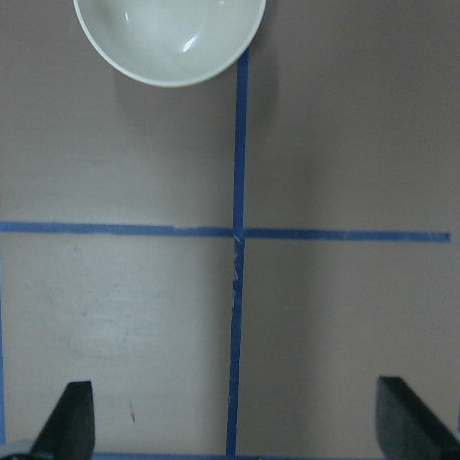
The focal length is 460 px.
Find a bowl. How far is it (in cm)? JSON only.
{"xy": [169, 34], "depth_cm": 42.0}
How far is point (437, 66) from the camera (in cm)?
42.5
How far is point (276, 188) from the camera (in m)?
0.442
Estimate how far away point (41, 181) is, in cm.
44.0
